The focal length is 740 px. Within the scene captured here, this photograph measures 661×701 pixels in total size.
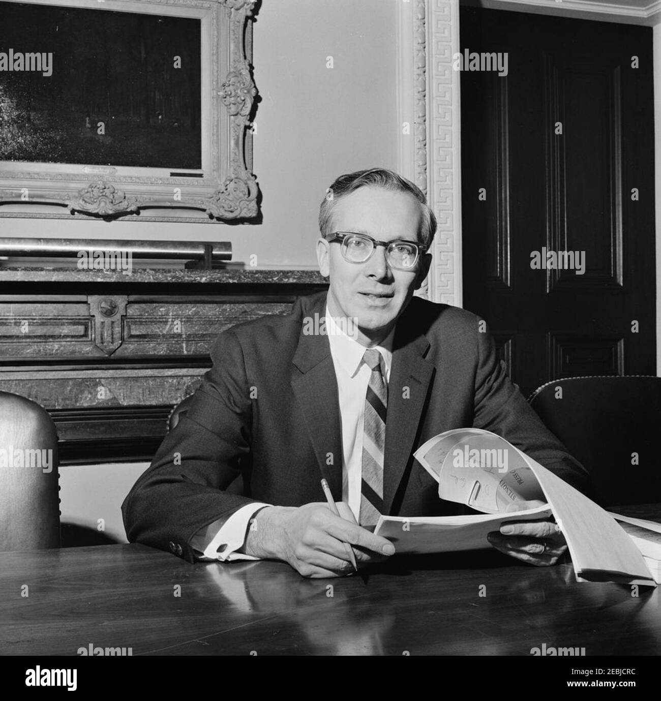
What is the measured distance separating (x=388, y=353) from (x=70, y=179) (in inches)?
75.5

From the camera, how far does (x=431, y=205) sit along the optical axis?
347 cm

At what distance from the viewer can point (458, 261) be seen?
11.4 feet

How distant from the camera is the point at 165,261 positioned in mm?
3125

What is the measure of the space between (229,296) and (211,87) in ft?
3.63

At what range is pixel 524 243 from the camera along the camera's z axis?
391 cm

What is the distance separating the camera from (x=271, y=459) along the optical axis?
1.64m

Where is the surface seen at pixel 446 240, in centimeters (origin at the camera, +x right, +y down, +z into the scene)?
(54, -51, 346)

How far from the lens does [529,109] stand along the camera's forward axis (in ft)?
12.9

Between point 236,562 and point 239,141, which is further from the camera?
point 239,141

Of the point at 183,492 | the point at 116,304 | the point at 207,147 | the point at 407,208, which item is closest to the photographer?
the point at 183,492

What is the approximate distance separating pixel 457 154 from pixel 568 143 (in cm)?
86

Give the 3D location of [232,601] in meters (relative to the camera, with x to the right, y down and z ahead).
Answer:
(-0.13, 0.33, 0.96)

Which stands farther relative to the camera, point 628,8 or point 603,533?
point 628,8

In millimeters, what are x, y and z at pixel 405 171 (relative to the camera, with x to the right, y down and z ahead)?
(350, -836, 3463)

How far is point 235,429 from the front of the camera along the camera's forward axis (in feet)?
5.20

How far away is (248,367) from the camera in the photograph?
167 cm

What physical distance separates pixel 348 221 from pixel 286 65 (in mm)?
1981

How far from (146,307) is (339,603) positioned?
1838 mm

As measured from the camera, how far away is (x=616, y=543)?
3.52 ft

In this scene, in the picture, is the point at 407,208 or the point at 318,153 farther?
the point at 318,153

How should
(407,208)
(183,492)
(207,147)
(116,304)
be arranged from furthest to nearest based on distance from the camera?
(207,147) > (116,304) > (407,208) > (183,492)

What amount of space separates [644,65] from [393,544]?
3.99 meters
